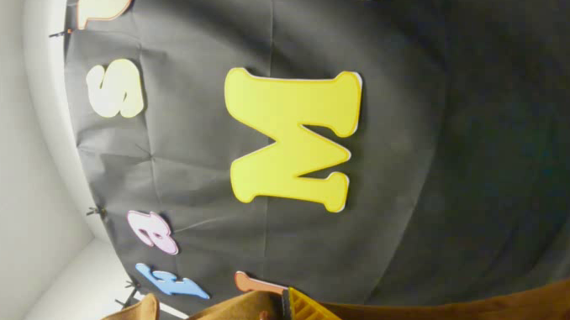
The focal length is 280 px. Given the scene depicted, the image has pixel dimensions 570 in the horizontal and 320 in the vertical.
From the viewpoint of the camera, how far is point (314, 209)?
1.990 ft

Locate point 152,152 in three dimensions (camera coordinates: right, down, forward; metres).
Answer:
(-0.361, -0.029, 0.677)

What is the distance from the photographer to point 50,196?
151.6 cm

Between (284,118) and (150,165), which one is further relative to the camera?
(150,165)

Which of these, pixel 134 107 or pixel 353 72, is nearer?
pixel 353 72

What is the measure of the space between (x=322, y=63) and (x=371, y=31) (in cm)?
12.5

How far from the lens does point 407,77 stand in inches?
18.36

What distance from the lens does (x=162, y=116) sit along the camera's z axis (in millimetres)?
629

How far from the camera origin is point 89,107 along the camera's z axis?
2.267ft

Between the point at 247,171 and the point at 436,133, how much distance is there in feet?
1.392

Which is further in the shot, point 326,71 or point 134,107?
point 134,107

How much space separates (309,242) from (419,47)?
1.848 feet

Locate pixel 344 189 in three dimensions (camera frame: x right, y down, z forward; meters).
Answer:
(0.128, 0.070, 0.568)

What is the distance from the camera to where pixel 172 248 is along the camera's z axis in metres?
0.771

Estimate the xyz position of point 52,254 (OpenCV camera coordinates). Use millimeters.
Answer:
(-1930, 837, 1479)

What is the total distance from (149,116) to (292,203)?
0.450 meters

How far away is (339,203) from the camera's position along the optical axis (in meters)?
0.582

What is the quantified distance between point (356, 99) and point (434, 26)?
0.252 metres

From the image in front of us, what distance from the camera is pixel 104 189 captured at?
2.639 feet

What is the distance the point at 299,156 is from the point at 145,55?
1.594 feet

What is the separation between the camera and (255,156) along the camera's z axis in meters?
0.593
